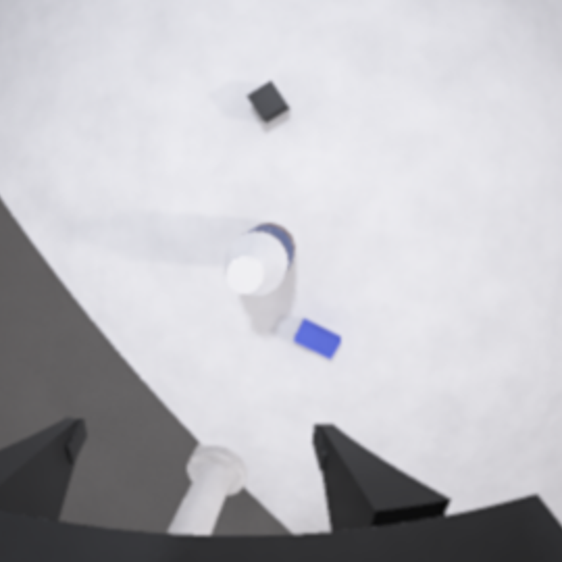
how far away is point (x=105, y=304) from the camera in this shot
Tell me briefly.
53.6 centimetres or so.
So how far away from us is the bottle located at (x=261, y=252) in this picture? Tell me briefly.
Its depth is about 36.2 centimetres.
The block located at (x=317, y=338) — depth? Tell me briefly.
About 48.3 centimetres from the camera.
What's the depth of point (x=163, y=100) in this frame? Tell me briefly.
Roughly 45.6 centimetres.
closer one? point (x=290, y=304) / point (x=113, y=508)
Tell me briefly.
Point (x=290, y=304) is closer.
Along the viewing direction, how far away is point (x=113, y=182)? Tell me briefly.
49.0 centimetres or so.
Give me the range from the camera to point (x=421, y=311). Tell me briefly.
Somewhere near 47.8 centimetres.
